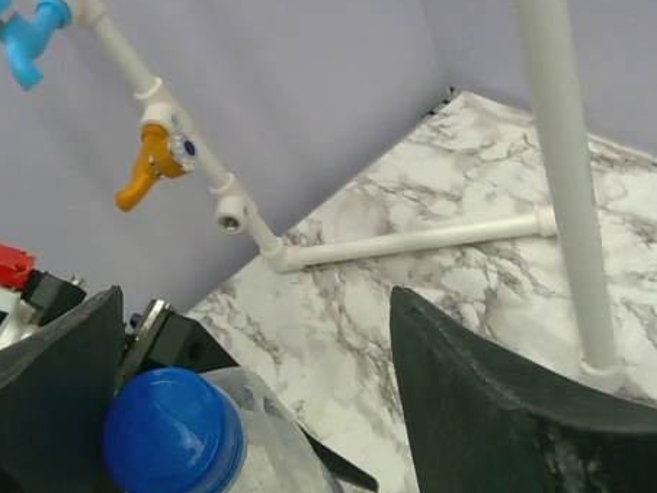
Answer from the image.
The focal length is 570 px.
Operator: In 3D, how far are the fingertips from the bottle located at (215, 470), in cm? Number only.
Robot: 4.2
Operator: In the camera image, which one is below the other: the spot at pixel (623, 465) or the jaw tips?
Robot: the spot at pixel (623, 465)
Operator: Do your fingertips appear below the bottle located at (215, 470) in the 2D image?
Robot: no
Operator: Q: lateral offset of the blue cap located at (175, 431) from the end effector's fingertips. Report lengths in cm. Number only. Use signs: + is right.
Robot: -1.8
